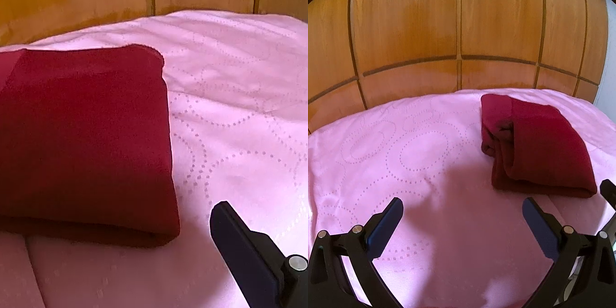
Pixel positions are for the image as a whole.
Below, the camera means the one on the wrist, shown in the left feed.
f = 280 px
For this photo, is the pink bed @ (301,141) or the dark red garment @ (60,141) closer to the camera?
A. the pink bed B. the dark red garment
B
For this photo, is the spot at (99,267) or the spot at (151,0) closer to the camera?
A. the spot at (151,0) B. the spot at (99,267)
B
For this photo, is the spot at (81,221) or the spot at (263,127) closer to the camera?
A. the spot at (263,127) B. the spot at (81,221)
B
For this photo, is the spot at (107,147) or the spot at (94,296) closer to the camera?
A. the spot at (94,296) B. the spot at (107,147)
A
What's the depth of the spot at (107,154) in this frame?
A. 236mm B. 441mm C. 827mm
A
